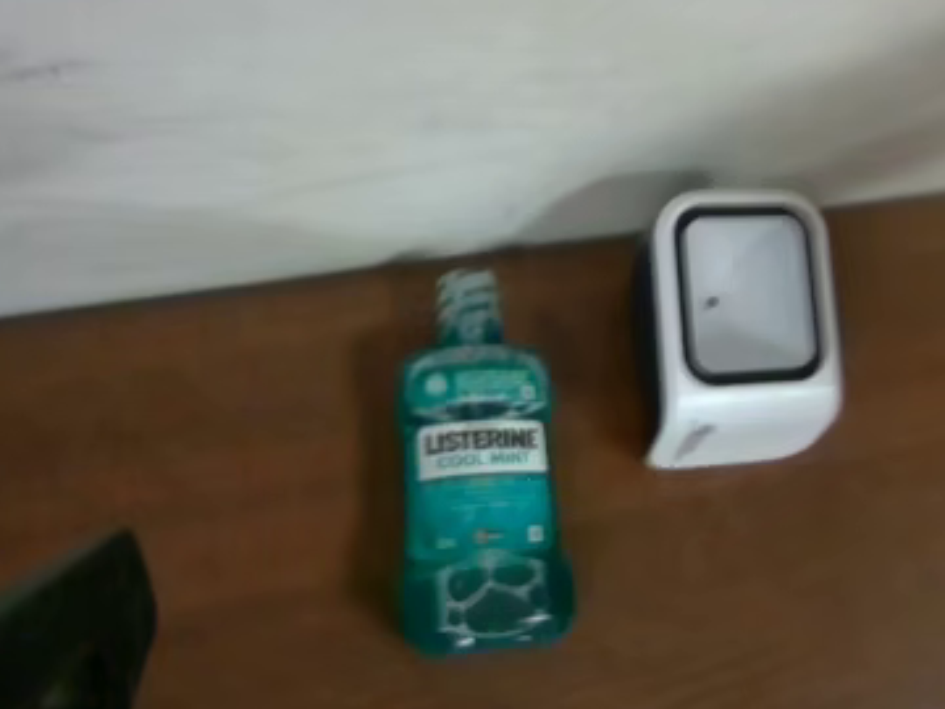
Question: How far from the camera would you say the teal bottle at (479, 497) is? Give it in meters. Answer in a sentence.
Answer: In this image, the depth of the teal bottle at (479, 497) is roughly 0.379 meters.

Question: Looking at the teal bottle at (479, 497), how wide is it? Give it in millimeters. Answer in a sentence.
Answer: The physical width of the teal bottle at (479, 497) comes out to 67 millimeters.

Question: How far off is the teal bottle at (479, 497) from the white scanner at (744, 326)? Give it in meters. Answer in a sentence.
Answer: Measured point to point, the white scanner at (744, 326) and the teal bottle at (479, 497) are 0.147 meters apart.

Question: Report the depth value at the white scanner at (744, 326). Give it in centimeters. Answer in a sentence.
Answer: Looking through the camera, the white scanner at (744, 326) is about 41.0 centimeters away.

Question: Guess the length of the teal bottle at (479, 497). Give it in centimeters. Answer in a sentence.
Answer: The true length of the teal bottle at (479, 497), not its pixel size, is 17.8 centimeters.

